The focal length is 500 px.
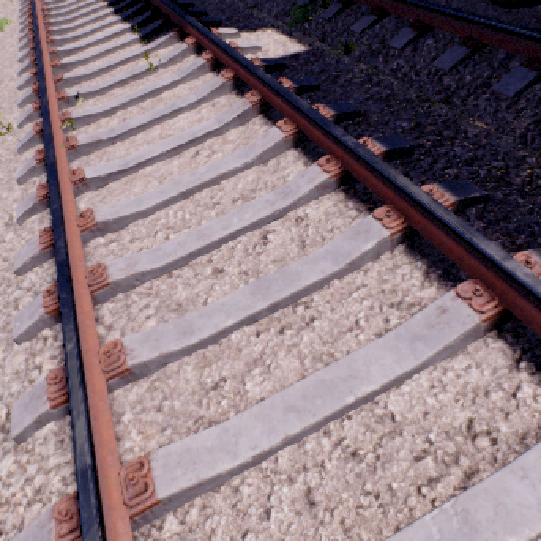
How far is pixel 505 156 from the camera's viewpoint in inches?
137

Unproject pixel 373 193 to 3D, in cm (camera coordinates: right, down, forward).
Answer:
(71, -55, 346)

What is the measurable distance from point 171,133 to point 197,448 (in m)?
3.42

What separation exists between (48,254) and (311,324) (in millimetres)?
2232

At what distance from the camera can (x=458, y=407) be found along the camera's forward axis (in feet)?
7.48

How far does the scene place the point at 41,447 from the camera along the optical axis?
2705mm

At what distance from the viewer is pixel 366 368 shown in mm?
2451

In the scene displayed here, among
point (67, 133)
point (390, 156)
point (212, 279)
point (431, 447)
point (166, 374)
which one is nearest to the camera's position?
point (431, 447)

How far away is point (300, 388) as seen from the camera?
247cm

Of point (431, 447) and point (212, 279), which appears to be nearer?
point (431, 447)

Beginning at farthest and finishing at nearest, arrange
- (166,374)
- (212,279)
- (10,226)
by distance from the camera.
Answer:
(10,226), (212,279), (166,374)

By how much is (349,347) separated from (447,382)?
19.7 inches

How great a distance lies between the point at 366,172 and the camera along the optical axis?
3.32 meters

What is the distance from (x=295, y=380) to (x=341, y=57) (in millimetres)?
4077

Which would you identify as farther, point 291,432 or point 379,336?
point 379,336

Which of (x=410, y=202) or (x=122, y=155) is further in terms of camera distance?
(x=122, y=155)

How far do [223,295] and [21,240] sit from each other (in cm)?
216

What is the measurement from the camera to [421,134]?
12.7 feet

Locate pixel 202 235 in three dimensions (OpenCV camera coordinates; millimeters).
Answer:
(-471, -254, 3495)

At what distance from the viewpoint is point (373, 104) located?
438 centimetres

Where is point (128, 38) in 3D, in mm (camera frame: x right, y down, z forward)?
(-2167, -3557, 7408)

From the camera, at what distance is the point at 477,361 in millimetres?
2405

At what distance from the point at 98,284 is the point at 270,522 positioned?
6.09ft
